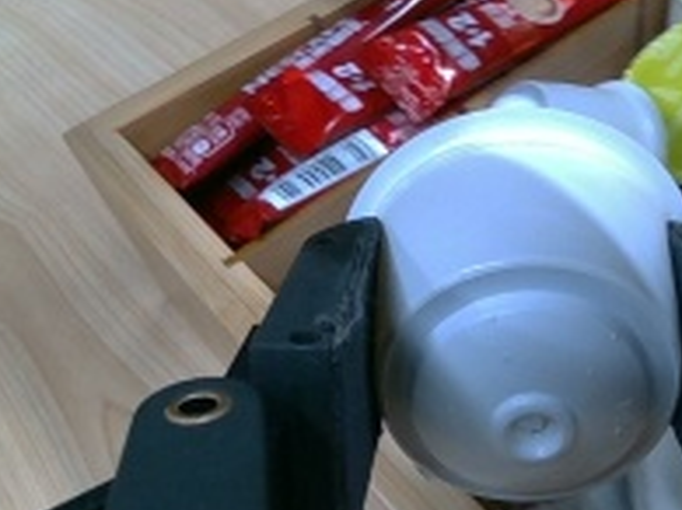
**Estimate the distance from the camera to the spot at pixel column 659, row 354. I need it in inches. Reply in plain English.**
Measured from the camera, the spot at pixel column 659, row 354 is 3.2 in away.

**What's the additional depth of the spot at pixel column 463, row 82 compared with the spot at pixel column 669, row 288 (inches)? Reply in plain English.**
The camera's distance to the spot at pixel column 463, row 82 is greater than its distance to the spot at pixel column 669, row 288 by 4.2 in.

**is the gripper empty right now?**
no, it's holding something

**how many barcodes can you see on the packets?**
There is one barcode visible.

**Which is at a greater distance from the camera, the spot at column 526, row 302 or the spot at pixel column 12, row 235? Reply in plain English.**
Comparing the spot at pixel column 12, row 235 and the spot at column 526, row 302, the more distant object is the spot at pixel column 12, row 235.

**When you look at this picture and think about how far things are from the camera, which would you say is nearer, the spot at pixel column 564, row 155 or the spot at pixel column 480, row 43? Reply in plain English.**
Comparing the spot at pixel column 564, row 155 with the spot at pixel column 480, row 43, the nearer to the camera is the spot at pixel column 564, row 155.

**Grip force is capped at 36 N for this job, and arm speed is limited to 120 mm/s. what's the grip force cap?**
36 N

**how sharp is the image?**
a bit soft and blurry

